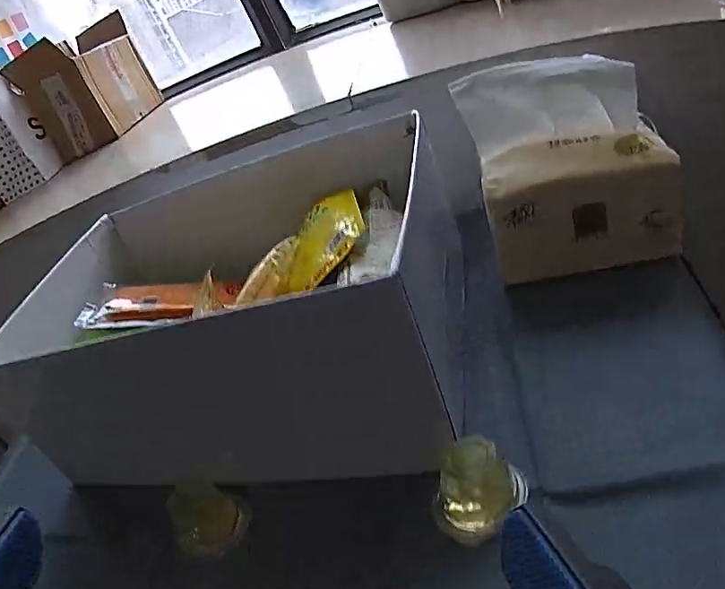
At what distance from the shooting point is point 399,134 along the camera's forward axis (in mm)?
379

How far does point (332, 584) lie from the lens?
9.28 inches

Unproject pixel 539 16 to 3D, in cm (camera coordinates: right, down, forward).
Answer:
(19.3, -28.8, 50.1)

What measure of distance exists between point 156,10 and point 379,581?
1.058 meters

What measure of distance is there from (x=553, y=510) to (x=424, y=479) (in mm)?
71

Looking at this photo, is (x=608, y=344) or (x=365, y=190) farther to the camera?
(x=365, y=190)

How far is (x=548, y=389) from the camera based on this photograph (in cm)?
29.3

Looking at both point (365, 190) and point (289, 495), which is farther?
point (365, 190)

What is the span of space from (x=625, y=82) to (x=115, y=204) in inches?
18.40

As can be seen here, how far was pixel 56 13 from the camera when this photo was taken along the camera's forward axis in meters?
0.905

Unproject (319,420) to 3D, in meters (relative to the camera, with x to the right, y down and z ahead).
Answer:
(-0.020, 0.061, 0.261)

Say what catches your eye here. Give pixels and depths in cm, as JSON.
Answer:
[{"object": "white box", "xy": [240, 403], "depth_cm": 26.2}, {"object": "tissue pack", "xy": [572, 180], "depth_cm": 32.3}]

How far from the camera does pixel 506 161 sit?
351mm

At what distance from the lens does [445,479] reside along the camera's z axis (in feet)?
0.802

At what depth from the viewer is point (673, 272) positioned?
1.091 ft

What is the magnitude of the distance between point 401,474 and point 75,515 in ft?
0.763

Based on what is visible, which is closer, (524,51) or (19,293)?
(524,51)

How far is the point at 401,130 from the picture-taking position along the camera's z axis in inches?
14.85
